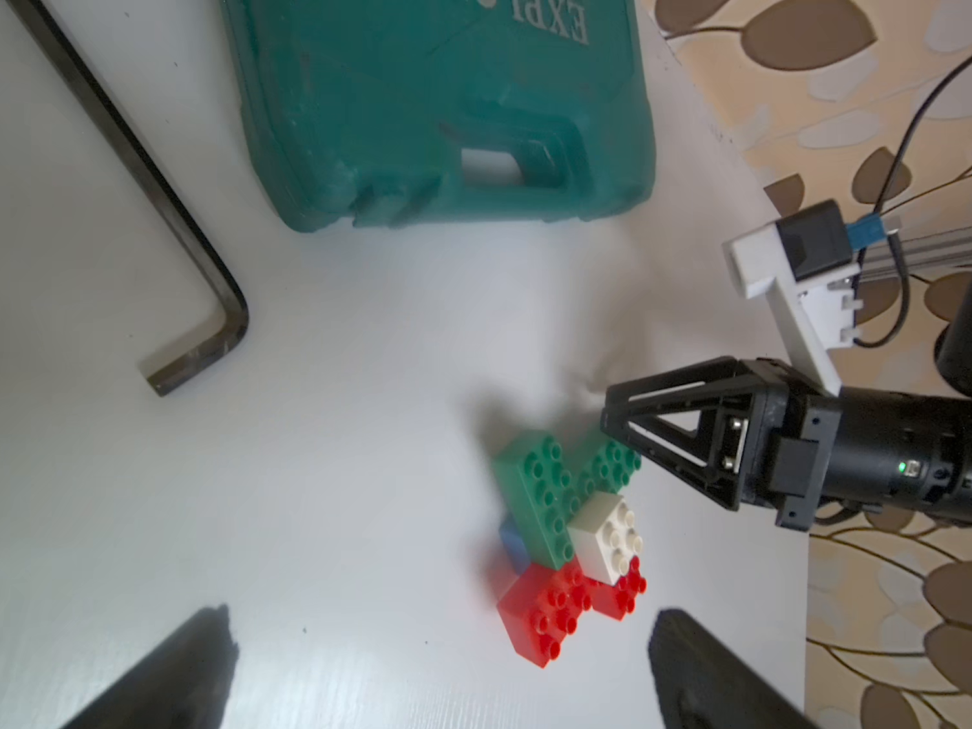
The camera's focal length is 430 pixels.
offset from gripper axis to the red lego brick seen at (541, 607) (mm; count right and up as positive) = 52, -113
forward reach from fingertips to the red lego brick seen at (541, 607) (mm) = 93
